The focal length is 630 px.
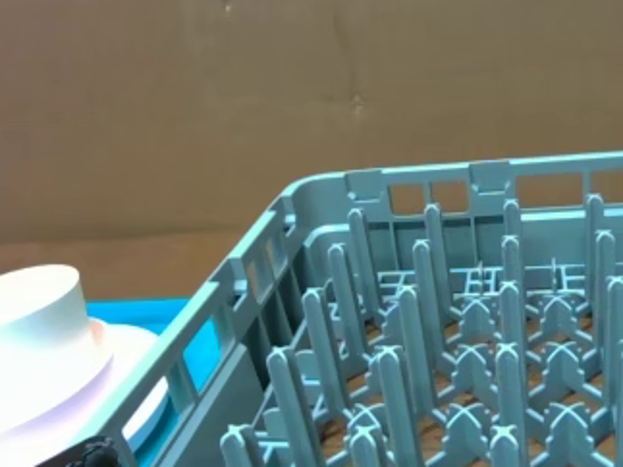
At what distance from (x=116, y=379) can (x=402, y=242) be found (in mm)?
210

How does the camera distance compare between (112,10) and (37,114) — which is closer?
(112,10)

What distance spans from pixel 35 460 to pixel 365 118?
37.8 centimetres

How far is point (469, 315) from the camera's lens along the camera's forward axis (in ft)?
1.330

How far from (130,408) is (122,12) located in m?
0.455

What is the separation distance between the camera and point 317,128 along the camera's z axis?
60.9 centimetres

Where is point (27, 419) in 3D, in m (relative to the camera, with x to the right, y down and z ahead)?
(-0.148, 0.099, 0.361)

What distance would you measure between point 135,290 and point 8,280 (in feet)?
0.620

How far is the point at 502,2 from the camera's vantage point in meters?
0.506

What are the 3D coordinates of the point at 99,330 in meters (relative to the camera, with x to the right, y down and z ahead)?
(-0.133, 0.063, 0.431)

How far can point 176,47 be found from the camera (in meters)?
0.618

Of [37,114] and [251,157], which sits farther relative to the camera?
[37,114]

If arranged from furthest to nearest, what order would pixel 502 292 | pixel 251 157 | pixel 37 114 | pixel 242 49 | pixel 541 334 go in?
pixel 37 114 → pixel 251 157 → pixel 242 49 → pixel 541 334 → pixel 502 292

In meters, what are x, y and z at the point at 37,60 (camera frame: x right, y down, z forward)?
(-0.264, -0.170, 0.673)

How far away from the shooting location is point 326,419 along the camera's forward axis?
1.200 feet

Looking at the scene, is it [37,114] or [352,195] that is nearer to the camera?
[352,195]

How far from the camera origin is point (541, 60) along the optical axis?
515 millimetres

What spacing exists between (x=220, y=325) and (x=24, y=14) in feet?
1.482

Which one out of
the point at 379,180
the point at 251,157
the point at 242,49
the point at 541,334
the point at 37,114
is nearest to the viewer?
the point at 541,334

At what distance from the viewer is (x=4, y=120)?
71.9 centimetres

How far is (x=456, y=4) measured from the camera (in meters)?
0.520

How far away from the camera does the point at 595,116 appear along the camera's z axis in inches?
20.46

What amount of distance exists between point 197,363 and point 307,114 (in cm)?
28.4
